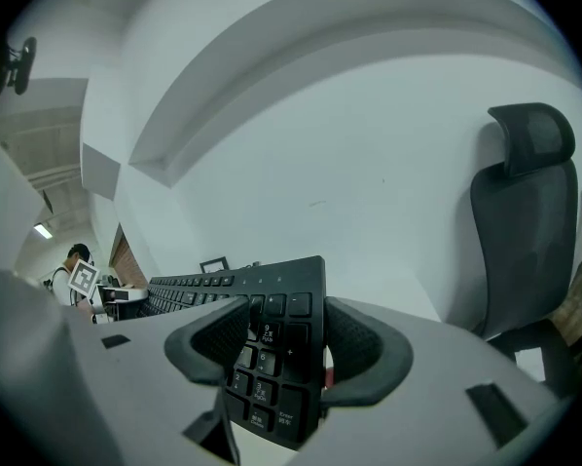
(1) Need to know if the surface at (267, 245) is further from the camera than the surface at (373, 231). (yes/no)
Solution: Yes.
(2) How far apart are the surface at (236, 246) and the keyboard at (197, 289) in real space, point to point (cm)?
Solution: ~33.8 cm.
